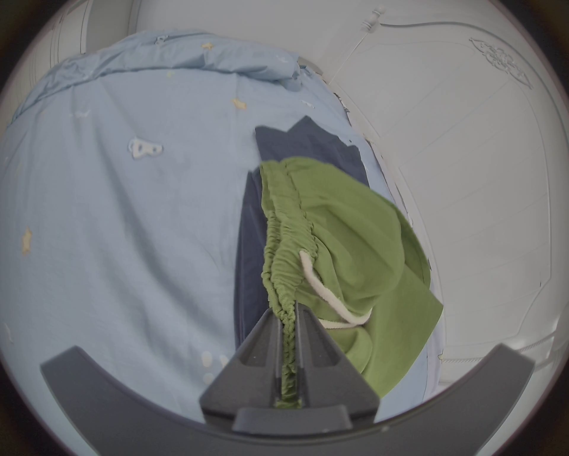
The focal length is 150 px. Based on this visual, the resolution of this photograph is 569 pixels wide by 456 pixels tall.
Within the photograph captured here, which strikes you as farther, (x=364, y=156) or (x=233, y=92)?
(x=364, y=156)

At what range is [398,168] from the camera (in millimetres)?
370

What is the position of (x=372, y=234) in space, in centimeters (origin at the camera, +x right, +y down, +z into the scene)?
(8.7, 0.6, 13.6)

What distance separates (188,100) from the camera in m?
0.20

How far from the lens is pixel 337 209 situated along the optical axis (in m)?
0.14

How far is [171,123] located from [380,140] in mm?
572

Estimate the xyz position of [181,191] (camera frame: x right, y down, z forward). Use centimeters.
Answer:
(-11.2, -4.0, 14.6)

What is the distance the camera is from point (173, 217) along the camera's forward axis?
0.443 feet

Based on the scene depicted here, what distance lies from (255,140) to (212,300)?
8.88 inches

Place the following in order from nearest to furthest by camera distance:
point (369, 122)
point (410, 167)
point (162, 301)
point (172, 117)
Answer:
point (162, 301)
point (172, 117)
point (410, 167)
point (369, 122)

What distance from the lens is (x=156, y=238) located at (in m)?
0.12

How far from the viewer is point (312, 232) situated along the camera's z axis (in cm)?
12.9

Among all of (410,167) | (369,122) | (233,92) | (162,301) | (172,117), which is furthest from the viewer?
(369,122)

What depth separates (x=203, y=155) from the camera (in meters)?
0.17

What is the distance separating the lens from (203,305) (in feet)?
0.40

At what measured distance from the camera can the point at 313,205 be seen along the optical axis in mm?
144

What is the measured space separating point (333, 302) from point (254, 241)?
0.313 ft

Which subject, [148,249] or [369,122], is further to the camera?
[369,122]

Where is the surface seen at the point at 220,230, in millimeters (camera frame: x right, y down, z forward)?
(-66, 2, 153)

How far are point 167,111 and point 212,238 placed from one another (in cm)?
23.0

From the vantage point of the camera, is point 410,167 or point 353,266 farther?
point 410,167

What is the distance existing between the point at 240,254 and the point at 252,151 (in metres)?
0.15

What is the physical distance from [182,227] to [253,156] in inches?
5.42
